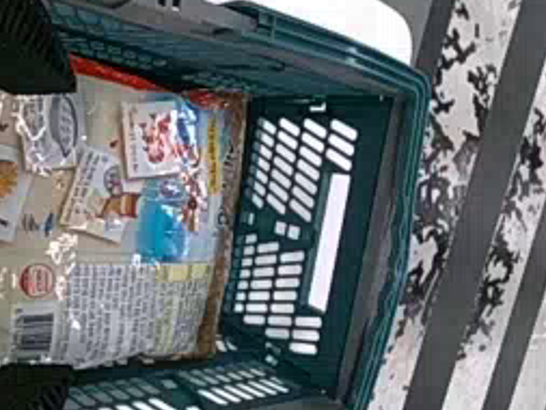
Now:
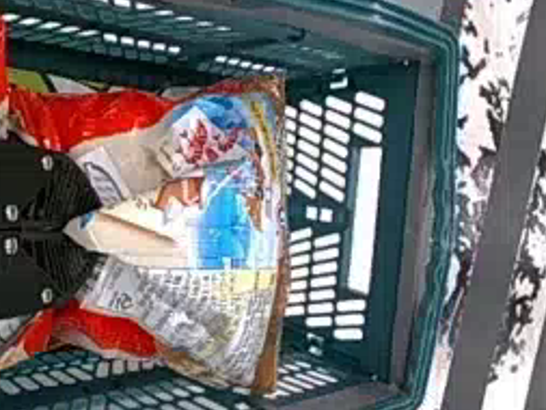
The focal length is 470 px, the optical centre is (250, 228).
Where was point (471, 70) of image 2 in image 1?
[460, 54]
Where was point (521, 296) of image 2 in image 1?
[493, 279]
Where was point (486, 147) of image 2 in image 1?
[470, 132]
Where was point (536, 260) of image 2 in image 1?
[510, 244]
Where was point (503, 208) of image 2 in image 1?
[481, 196]
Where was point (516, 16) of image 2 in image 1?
[509, 1]
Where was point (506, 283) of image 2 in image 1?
[479, 267]
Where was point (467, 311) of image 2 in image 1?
[441, 292]
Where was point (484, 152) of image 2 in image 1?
[468, 137]
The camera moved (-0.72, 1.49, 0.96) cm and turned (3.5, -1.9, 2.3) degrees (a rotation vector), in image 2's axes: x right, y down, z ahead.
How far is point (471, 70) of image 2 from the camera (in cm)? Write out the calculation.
Match in image 1: (460, 54)
Lens distortion: small
Without the rotation = (460, 54) rotated by (-3.5, 1.9, -2.3) degrees = (468, 75)
Disparity in y = 75 − 70 = 5 px, too small to triangulate
Estimated depth ≈ 170.8 cm
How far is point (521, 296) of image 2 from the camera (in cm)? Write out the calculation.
Match in image 1: (493, 279)
Lens distortion: small
Without the rotation = (493, 279) rotated by (-3.5, 1.9, -2.3) degrees = (518, 299)
Disparity in x = 518 − 521 = -3 px, too small to triangulate
Estimated depth ≈ 214.4 cm
